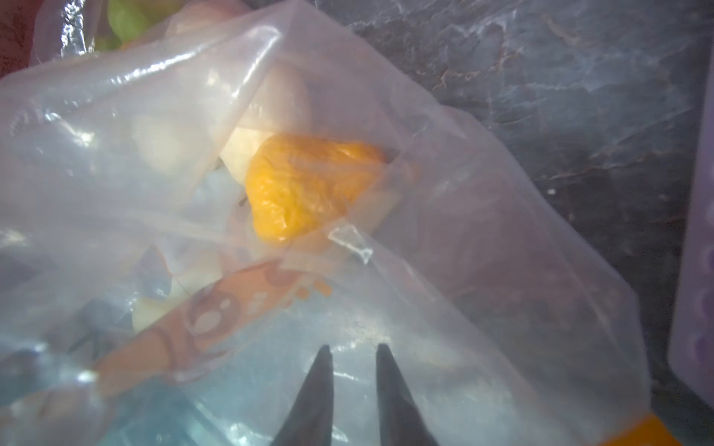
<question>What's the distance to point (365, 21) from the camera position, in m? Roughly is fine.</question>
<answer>0.19 m.</answer>
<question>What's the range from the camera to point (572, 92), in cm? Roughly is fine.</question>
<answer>13 cm.</answer>
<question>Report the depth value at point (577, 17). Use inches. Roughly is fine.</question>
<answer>5 in.</answer>
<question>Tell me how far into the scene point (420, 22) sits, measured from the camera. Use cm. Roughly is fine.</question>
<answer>17 cm.</answer>
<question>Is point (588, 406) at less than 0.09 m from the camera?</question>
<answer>No.</answer>
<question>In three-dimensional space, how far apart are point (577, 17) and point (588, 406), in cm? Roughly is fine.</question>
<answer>19 cm.</answer>
